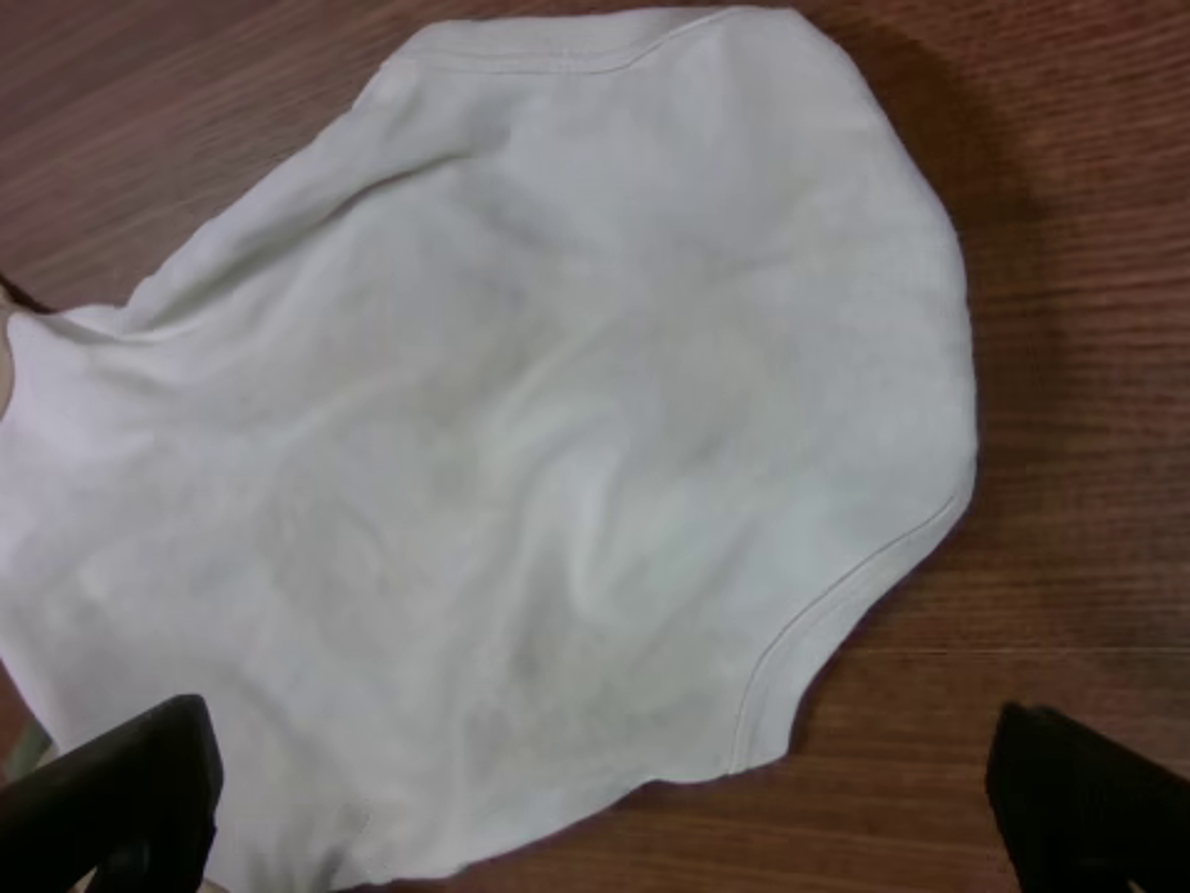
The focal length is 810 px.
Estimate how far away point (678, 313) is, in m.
0.19
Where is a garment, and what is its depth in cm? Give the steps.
Location: (477, 479)
Opposite edges: (285, 162), (713, 777)
Apparent size = sqrt((713 - 285)**2 + (777 - 162)**2) = 749 px
Actual size ~ 20.6 cm
Depth = focal length * actual size / apparent size = 810 * 20.6 / 749 = 22.3 cm
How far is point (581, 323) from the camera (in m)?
0.20
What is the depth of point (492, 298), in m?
0.21
